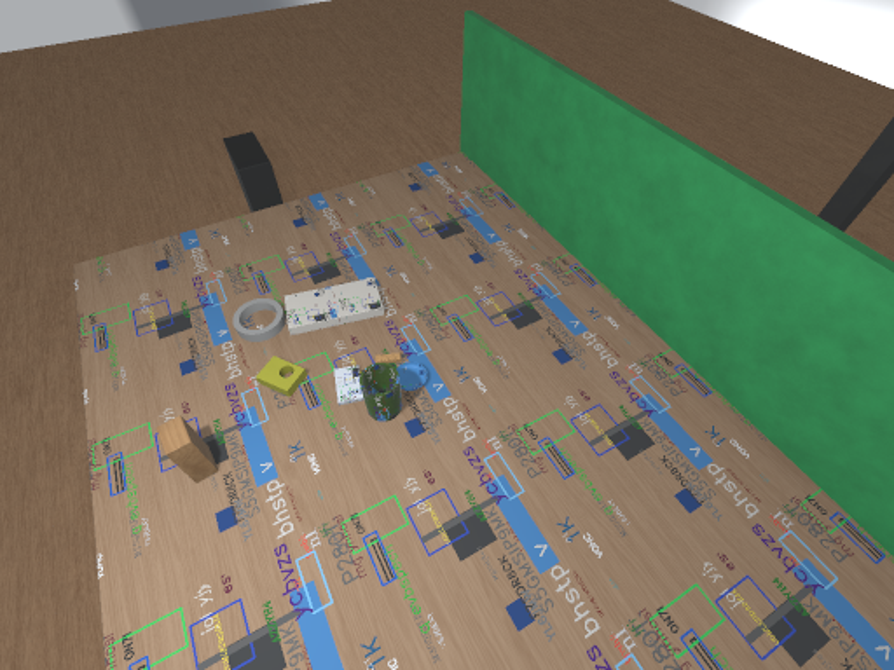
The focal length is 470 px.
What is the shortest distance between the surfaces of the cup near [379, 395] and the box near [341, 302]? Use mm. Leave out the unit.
187
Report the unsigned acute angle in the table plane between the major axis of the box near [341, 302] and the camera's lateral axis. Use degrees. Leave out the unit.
17
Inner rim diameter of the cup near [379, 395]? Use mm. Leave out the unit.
60
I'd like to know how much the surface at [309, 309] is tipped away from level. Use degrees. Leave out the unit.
0
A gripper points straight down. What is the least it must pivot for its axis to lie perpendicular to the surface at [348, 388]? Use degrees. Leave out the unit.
0
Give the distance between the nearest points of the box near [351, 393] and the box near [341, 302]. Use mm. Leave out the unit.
117
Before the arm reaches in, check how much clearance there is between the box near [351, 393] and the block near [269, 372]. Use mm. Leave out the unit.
52
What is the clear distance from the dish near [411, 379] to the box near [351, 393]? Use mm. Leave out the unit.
62
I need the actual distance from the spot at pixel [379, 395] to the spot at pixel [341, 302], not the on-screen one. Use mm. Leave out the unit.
301
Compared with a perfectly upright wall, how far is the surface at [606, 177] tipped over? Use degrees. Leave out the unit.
0
